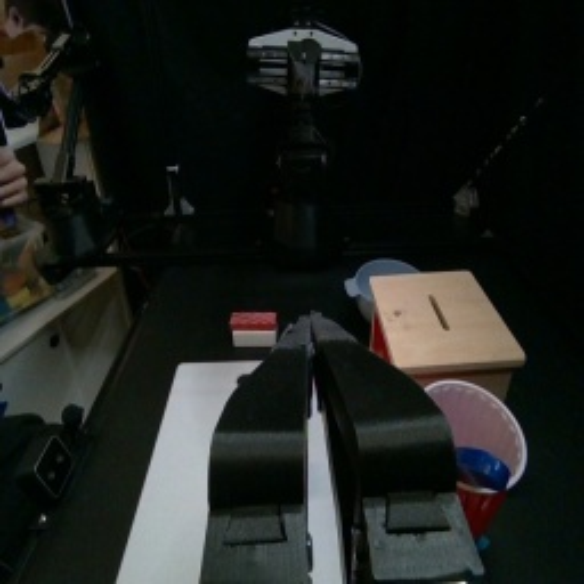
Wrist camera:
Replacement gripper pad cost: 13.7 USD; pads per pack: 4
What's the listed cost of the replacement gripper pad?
The replacement gripper pad is listed at 13.7 USD.
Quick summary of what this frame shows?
A black two-jaw gripper reaches over a dark table holding a white flat panel, a red and white block, a wooden-topped box, a bowl and a cup, with other robot hardware behind.
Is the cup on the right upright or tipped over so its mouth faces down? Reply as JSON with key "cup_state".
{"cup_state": "upright"}
Please identify which of the spot at x=516, y=185 and the spot at x=142, y=398 is nearest the camera.
the spot at x=142, y=398
Ranking the spot at x=199, y=457 and the spot at x=179, y=156 by distance from the camera, which comes out farther?
the spot at x=179, y=156
Which is at less depth: the spot at x=224, y=183 or the point located at x=197, y=491?
the point located at x=197, y=491
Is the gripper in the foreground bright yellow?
No, it's black.
